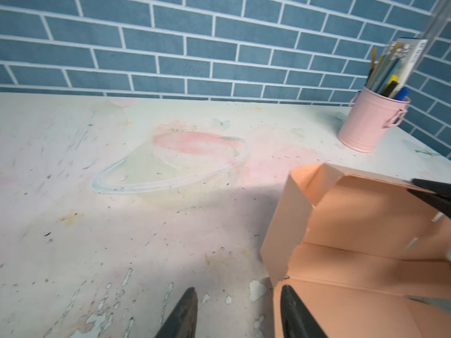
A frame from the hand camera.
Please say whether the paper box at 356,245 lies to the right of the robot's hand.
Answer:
yep
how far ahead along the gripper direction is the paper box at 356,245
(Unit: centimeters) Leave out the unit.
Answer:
10.7
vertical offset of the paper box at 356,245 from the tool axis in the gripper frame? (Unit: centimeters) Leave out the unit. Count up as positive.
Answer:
-7.3
